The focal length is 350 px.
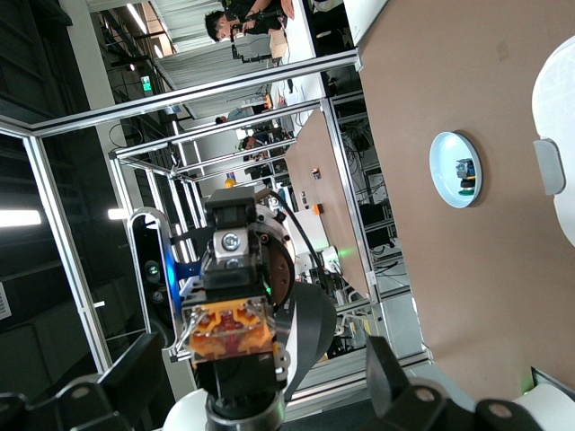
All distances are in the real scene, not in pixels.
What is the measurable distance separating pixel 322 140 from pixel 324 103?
10.28 inches

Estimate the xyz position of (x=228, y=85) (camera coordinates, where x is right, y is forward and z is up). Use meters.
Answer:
(-0.213, 1.212, 0.459)

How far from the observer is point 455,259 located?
0.933 metres

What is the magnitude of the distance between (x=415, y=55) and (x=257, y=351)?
3.025 ft

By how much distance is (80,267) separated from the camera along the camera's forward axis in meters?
1.218

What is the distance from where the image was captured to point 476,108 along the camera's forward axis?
70.5 cm

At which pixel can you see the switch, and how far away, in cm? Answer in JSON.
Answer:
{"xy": [229, 328], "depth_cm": 15.1}

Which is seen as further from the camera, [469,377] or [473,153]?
[469,377]

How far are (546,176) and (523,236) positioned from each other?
13.02 inches

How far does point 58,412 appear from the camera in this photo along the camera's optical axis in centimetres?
9.8

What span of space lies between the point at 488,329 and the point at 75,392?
38.63 inches

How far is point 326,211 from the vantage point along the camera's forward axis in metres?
2.521

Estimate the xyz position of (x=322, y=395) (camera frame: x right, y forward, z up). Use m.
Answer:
(0.123, 1.278, -0.661)

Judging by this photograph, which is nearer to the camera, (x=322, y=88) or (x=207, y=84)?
(x=207, y=84)

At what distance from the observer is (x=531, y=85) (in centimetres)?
56.4

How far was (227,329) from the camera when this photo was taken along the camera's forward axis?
0.151m

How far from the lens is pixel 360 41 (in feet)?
3.874

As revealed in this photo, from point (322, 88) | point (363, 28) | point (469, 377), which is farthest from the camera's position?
point (322, 88)
